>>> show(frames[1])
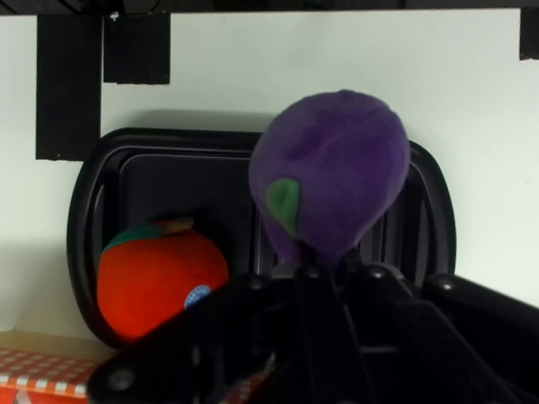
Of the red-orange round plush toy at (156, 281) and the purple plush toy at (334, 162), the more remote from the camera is the red-orange round plush toy.
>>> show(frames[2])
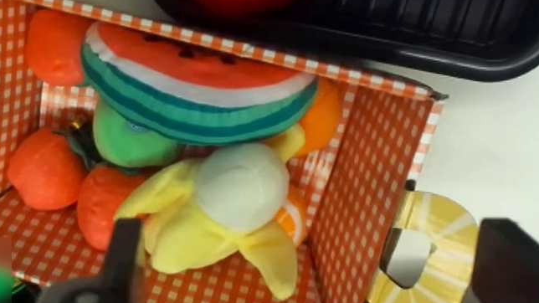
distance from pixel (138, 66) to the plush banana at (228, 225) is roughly 10.5 centimeters
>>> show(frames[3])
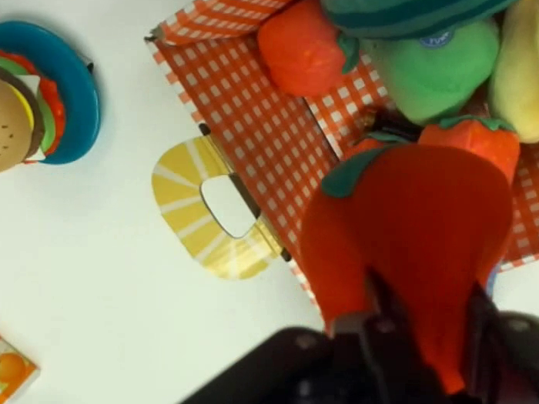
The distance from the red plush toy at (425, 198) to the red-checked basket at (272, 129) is 16.4 centimeters.
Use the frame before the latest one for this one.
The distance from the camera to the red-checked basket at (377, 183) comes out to 35.5 centimeters.
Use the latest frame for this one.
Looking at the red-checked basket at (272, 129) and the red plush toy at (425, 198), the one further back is the red-checked basket.
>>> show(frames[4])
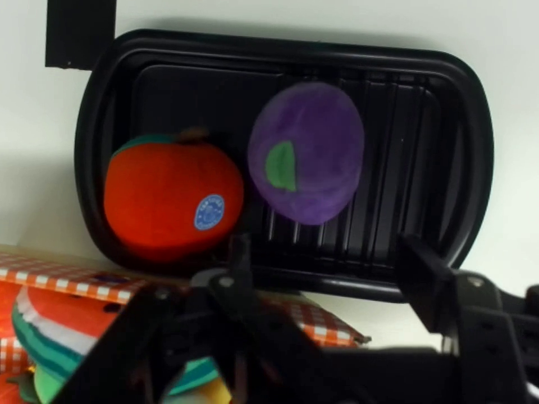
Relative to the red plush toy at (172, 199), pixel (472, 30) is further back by 4.9 centimeters.
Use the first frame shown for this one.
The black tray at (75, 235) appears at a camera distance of 28.1 centimeters.
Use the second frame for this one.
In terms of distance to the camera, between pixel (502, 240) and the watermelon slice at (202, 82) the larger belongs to the watermelon slice at (202, 82).
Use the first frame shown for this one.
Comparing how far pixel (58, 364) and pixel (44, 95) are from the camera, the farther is pixel (44, 95).
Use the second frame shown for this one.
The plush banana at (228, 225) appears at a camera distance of 35.5 centimeters.
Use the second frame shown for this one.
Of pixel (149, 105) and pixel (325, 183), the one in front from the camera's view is pixel (149, 105).
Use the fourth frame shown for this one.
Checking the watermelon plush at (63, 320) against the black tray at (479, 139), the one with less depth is the watermelon plush.
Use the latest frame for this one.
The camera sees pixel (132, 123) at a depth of 28.5 centimeters.
